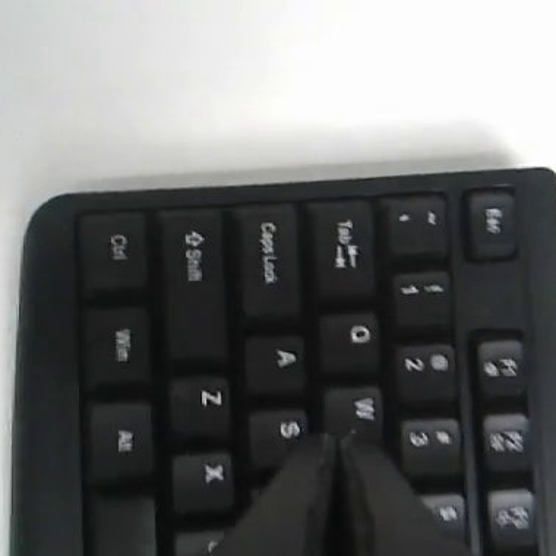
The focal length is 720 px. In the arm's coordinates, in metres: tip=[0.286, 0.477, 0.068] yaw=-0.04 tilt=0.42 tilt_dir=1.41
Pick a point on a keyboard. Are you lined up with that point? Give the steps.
Keyboard: at (204, 328)
Going straight down, the gripper lands at: (312, 462)
Gap right in the picture ≈ -0.029 m
Gap up in the picture ≈ 0.035 m
Picture right, in the arm's axes = (cos(yaw), sin(yaw)) = (cos(-0.04), sin(-0.04)) = (0.999, -0.040)
Picture up, in the arm's axes = (-sin(yaw), cos(yaw)) = (0.040, 0.999)
Move = gap right × picture right + gap up × picture up = -0.029 × (0.999, -0.040) + 0.035 × (0.040, 0.999) = (-0.028, 0.036) m
Goal = tip + move = (0.286, 0.477) + (-0.028, 0.036) = (0.258, 0.513) m
Distance to move = √((-0.028)² + 0.036²) = 0.046 m
Lined up (within 0.02 m)? 0.046 ≥ 0.02, so no
